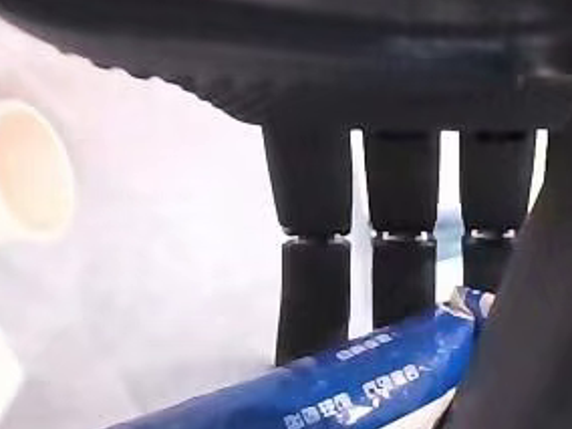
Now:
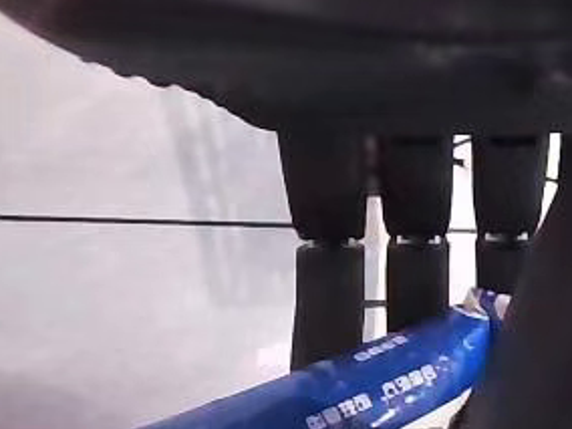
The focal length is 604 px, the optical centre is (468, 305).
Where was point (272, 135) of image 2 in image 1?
moved
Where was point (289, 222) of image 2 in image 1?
moved
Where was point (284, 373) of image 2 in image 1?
moved
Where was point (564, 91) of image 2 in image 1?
on the gripper
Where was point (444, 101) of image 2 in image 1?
on the gripper
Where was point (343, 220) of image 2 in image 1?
on the gripper
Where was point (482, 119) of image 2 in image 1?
on the gripper
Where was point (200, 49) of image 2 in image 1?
on the gripper
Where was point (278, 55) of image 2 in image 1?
on the gripper
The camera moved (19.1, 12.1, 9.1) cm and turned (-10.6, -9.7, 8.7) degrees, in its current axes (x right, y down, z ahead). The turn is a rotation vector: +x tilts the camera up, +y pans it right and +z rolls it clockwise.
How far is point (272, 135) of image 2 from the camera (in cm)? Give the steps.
Same point in image 1: it moved, so can't triangulate
Depth by eye: about 5.1 cm
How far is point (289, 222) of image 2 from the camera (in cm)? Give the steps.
Same point in image 1: it moved, so can't triangulate
Depth by eye: about 5.1 cm
